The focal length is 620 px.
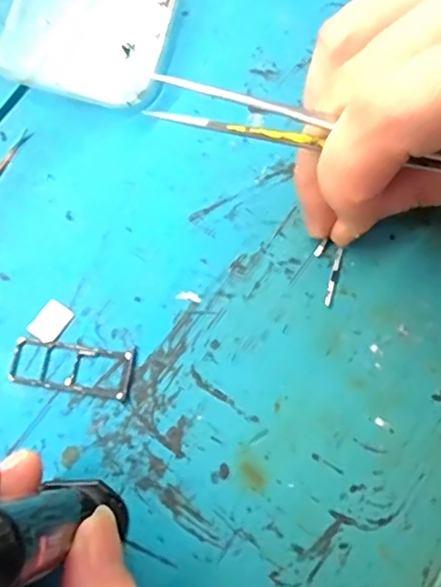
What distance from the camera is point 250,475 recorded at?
0.631 ft

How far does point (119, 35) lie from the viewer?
22.5 cm

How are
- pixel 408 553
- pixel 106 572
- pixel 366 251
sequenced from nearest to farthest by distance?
pixel 106 572 → pixel 408 553 → pixel 366 251

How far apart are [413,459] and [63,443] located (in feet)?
0.355

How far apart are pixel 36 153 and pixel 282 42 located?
0.326 ft

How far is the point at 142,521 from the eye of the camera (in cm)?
19.0

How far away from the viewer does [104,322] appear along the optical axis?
0.670 feet

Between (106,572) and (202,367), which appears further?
(202,367)

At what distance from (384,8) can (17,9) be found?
137 millimetres

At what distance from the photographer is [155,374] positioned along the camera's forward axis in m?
0.200

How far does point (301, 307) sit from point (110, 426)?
2.83 inches

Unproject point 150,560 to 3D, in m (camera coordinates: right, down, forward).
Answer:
(-0.021, 0.079, 0.187)

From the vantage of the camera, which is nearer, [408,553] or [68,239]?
[408,553]

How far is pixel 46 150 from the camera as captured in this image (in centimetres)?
21.8

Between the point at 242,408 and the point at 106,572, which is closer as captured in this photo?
the point at 106,572

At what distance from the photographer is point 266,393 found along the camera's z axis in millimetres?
198

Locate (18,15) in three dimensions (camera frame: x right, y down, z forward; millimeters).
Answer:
(-75, -103, 225)

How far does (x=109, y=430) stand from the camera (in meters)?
0.197

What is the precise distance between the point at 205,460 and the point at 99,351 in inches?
1.90

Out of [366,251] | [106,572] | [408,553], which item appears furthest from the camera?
[366,251]

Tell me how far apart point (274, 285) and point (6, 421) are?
9.6 cm

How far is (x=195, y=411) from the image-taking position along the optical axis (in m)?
0.197

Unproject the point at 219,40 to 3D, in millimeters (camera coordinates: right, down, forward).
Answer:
(0, -95, 228)
